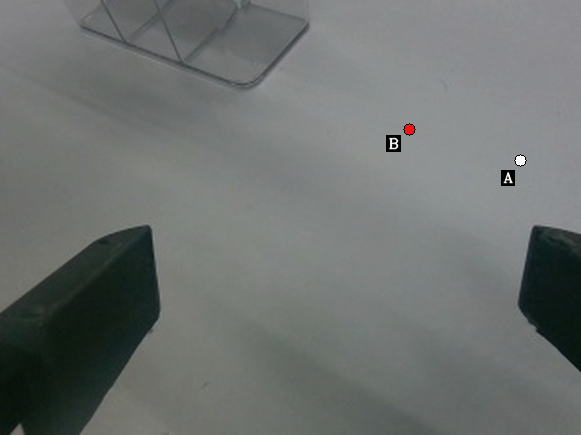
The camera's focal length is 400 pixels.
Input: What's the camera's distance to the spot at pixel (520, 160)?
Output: approximately 15.1 cm
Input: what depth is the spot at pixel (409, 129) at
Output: approximately 16.6 cm
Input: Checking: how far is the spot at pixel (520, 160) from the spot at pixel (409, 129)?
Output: approximately 4.5 cm
